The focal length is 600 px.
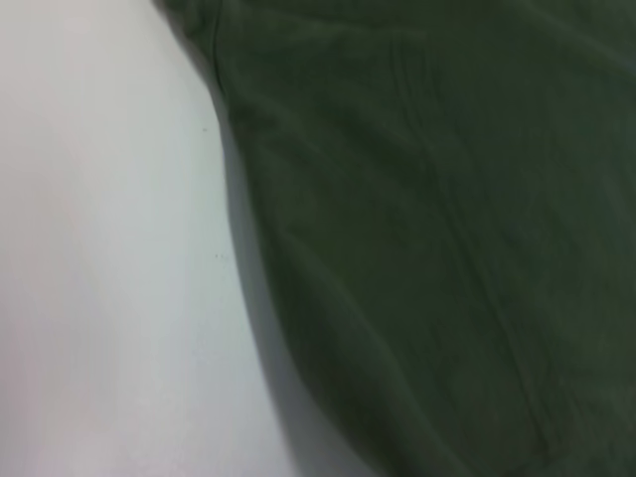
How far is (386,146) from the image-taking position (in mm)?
251

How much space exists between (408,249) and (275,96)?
0.262 ft

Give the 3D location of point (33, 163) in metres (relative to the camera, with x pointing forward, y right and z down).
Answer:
(0.192, -0.087, -0.025)

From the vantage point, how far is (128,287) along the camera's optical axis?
19.5 cm

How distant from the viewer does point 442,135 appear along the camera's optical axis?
0.872 ft

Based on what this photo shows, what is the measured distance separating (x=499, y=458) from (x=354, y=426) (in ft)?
0.211

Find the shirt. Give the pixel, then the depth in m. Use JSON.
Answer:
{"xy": [427, 229], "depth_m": 0.251}

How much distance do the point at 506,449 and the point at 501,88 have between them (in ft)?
0.534

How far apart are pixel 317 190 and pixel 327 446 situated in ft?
0.305

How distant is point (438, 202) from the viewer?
25.7 cm

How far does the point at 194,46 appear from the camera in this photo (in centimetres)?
22.7

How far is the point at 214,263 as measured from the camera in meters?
0.209

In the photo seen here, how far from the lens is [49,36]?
20.4 cm

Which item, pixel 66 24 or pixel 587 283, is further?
pixel 587 283

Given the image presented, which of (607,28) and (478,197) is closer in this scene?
(478,197)

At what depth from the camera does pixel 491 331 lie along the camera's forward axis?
25.1cm

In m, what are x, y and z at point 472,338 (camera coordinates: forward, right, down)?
(0.246, 0.065, 0.039)

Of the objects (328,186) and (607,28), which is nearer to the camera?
(328,186)
